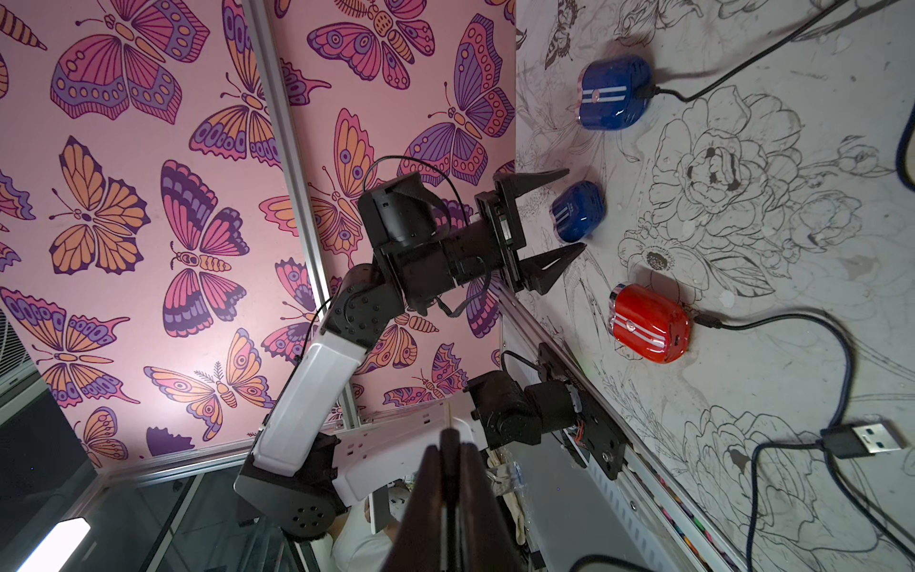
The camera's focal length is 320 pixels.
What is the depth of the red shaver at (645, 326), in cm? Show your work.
Real size ≈ 5.1 cm
Opposite edges: (634, 350), (661, 296)
Size in the image = √((661 − 634)² + (350 − 296)²) = 60 px
Distance from the camera = focal length × real size ÷ size in the image = 320 × 5.1 ÷ 60 = 27.2 cm
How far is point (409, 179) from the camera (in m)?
0.308
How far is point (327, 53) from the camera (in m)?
0.536
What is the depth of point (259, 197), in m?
0.594
